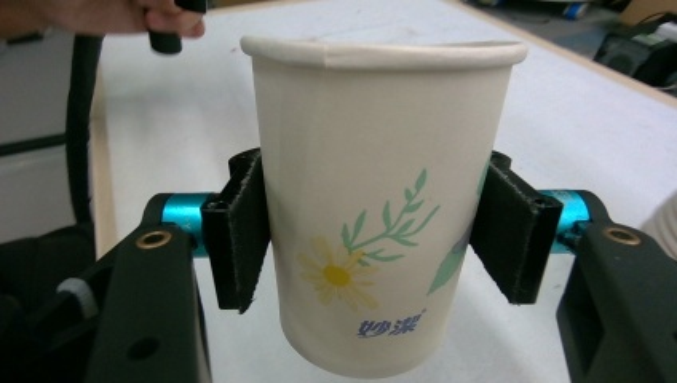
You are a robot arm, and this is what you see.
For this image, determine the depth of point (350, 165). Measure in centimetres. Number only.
6.5
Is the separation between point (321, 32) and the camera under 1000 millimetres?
yep
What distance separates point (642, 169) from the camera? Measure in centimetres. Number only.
28.0
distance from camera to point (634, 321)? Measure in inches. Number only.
1.9
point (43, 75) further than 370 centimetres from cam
nope
